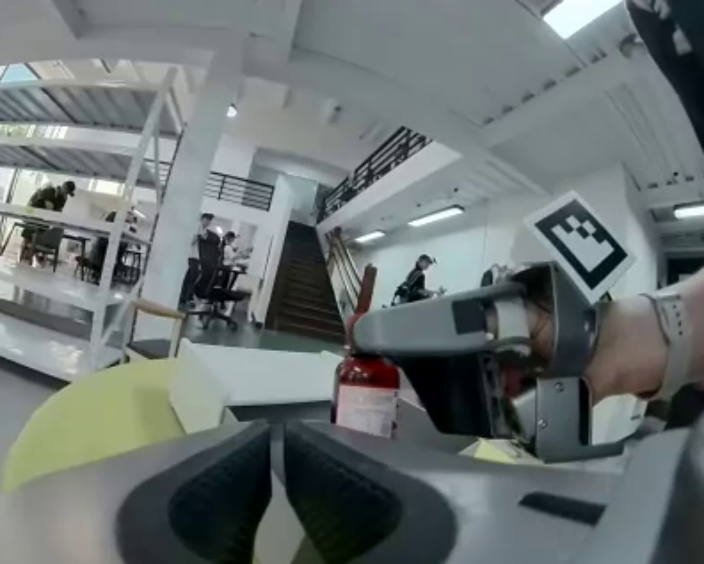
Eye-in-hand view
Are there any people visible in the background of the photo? Yes, there are several.
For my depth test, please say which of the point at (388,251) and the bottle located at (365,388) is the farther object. The point at (388,251).
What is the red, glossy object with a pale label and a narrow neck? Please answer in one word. Bottle
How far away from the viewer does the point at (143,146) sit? 101 cm.
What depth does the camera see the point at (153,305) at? 99 cm.
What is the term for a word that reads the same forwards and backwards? A palindrome.
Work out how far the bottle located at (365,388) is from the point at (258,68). 250 cm.
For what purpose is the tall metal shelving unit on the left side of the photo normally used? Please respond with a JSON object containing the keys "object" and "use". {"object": "shelving unit", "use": "storing items"}
